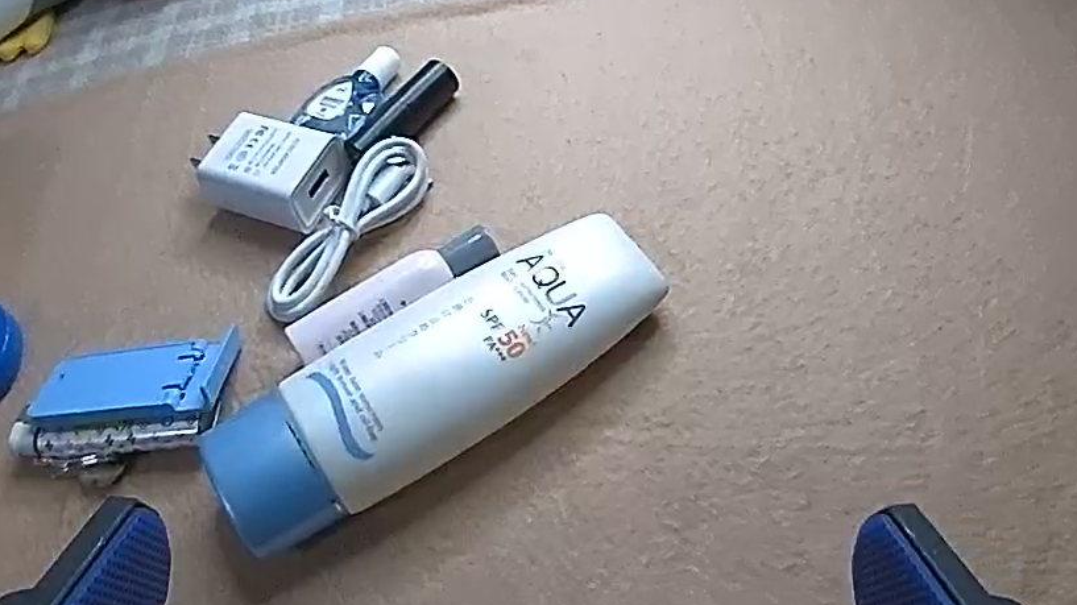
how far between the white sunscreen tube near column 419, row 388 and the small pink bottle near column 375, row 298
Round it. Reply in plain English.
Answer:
As the crow flies, the white sunscreen tube near column 419, row 388 to the small pink bottle near column 375, row 298 is 4 cm.
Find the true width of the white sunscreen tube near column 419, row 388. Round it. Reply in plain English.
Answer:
Width-wise, the white sunscreen tube near column 419, row 388 comes in at 4 cm.
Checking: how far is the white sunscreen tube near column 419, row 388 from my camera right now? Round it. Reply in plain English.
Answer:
The white sunscreen tube near column 419, row 388 appears at a camera distance of 22 cm.
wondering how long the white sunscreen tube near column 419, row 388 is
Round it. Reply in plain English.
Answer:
End to end, the white sunscreen tube near column 419, row 388 spans about 14 cm.
